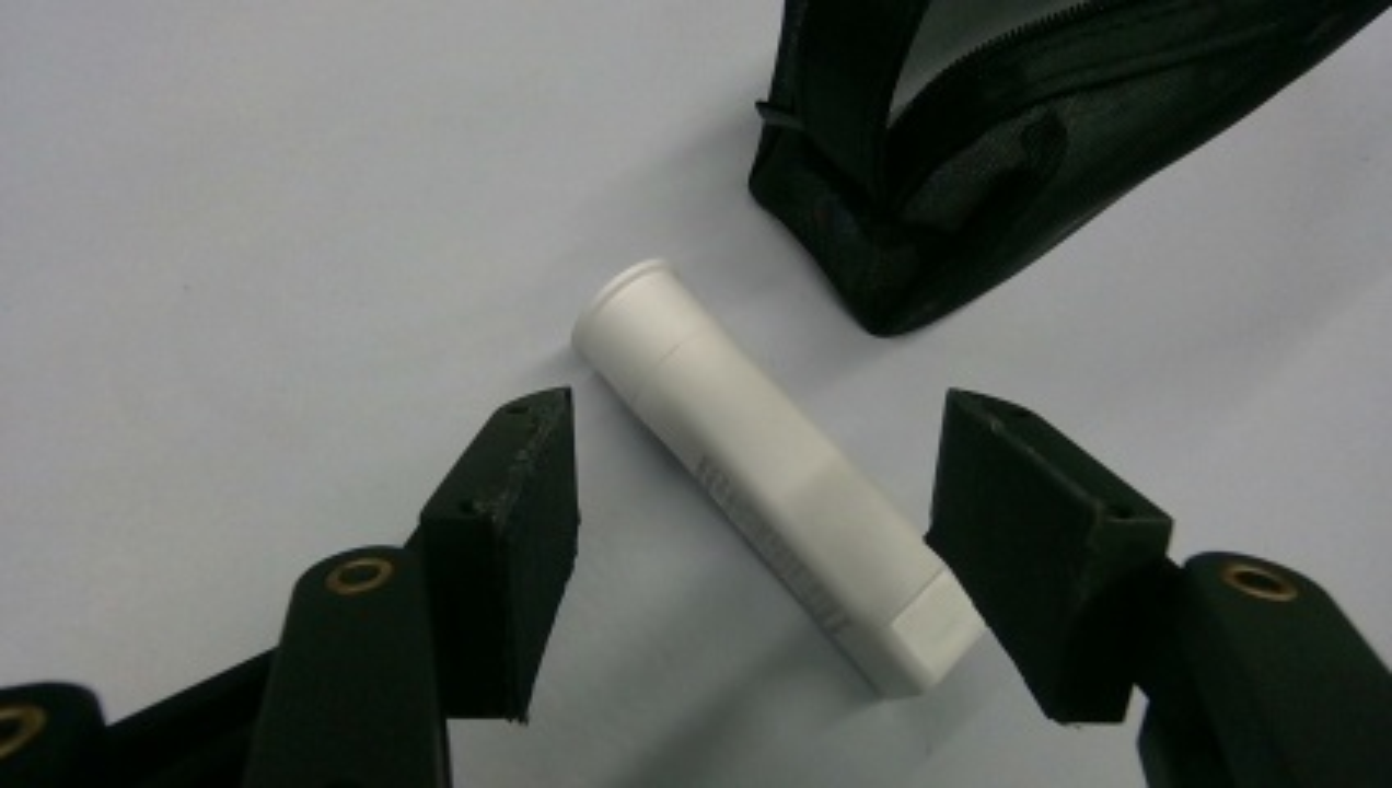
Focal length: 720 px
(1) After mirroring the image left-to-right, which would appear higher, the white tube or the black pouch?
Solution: the black pouch
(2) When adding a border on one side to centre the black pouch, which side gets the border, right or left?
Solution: right
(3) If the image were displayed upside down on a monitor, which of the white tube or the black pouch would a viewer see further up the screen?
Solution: the white tube
